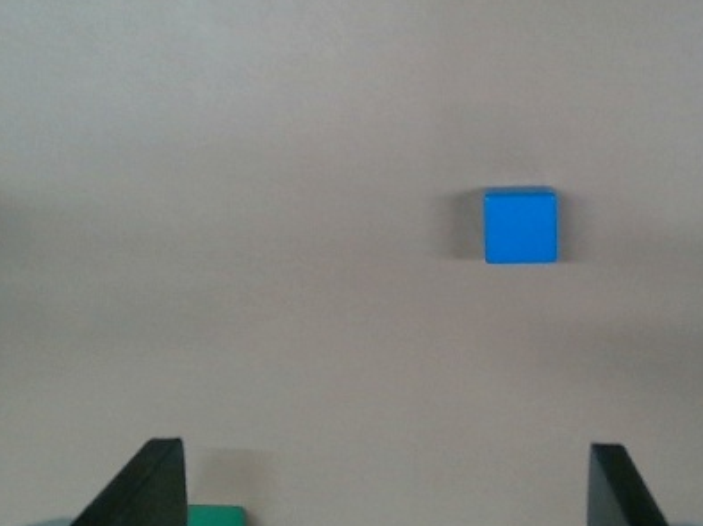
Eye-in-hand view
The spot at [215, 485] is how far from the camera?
614 mm
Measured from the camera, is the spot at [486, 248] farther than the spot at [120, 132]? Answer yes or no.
no
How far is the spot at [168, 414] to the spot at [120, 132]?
233 mm
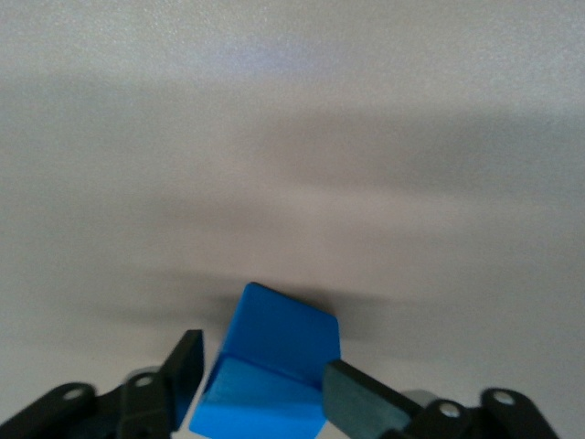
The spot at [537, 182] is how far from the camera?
145 mm
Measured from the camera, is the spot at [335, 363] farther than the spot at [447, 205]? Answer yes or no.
no
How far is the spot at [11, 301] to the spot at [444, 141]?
230 mm
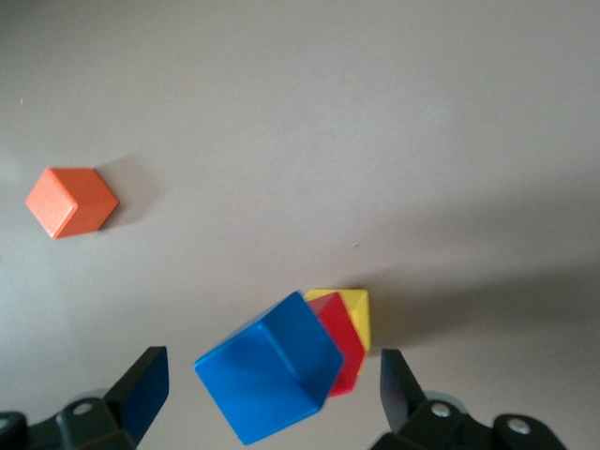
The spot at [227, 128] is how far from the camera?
319 mm
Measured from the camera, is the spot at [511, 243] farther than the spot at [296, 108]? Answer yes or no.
no
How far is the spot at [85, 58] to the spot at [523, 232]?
425 mm
